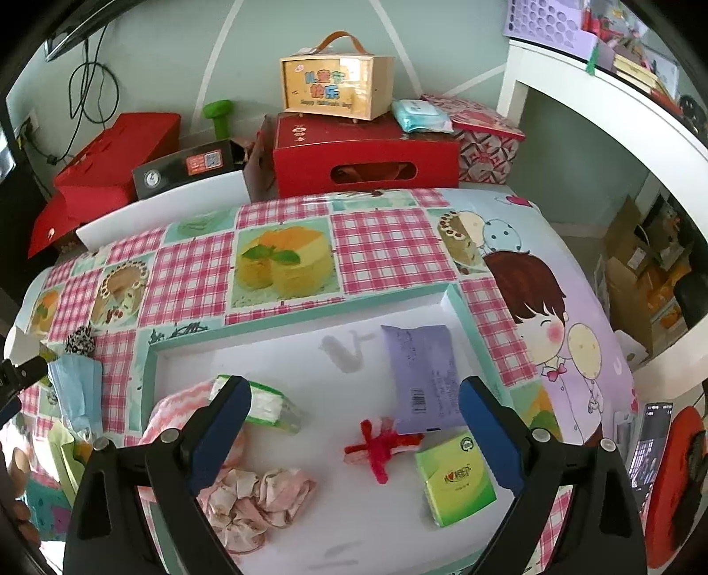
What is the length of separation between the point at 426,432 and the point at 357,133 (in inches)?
17.79

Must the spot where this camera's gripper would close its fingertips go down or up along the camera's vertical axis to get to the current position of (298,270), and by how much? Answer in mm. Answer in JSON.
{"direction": "up", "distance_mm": 72}

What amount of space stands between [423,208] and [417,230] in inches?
1.87

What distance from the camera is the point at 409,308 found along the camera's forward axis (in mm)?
251

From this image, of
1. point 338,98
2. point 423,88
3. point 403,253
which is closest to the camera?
point 403,253

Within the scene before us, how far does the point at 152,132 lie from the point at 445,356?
0.655m

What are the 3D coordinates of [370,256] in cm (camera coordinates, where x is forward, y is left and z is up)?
(29.2, -1.9, 5.2)

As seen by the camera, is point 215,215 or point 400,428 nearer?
point 400,428

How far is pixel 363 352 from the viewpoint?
0.755 feet

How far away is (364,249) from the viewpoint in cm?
29.7

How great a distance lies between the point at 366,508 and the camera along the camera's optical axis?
0.519 feet

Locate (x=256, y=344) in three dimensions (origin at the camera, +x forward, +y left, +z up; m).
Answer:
(0.232, 0.086, -0.037)

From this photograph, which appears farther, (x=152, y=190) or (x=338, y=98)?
(x=338, y=98)

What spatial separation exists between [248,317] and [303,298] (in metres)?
0.058

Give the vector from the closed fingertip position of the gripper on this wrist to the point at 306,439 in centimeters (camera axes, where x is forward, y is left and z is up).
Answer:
(6.0, 3.6, -6.8)

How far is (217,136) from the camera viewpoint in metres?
0.494

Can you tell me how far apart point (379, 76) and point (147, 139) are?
466 millimetres

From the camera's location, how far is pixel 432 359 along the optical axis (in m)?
0.206

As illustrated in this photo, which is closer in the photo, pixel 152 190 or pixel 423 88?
pixel 152 190

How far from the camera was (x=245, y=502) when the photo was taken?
0.449ft

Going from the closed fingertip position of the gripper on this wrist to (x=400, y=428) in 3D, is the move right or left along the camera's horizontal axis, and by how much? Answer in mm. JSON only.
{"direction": "right", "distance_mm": 31}

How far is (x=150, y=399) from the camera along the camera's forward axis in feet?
0.591

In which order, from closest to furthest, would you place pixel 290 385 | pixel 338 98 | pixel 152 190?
pixel 290 385, pixel 152 190, pixel 338 98

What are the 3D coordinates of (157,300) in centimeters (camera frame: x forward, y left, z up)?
(26.1, 23.1, 0.5)

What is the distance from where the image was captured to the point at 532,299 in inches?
10.14

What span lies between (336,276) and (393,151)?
274 millimetres

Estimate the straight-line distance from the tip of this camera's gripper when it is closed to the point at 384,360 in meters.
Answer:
0.101
